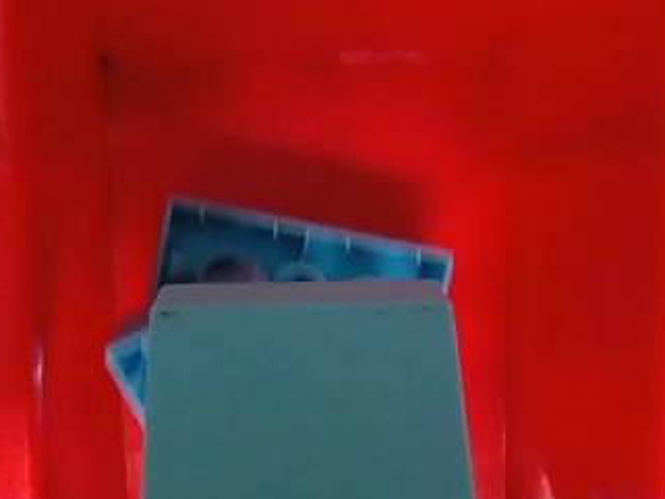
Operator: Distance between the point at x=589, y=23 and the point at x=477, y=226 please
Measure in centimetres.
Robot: 6.1
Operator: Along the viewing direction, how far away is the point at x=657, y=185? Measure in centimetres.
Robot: 13.6
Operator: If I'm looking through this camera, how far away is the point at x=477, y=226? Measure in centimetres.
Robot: 20.4
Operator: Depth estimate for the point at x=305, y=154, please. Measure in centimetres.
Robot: 19.8
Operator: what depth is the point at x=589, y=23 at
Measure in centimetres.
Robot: 15.7
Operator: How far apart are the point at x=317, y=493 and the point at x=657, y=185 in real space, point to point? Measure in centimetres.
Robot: 8.7
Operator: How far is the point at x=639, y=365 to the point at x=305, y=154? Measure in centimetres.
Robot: 9.4
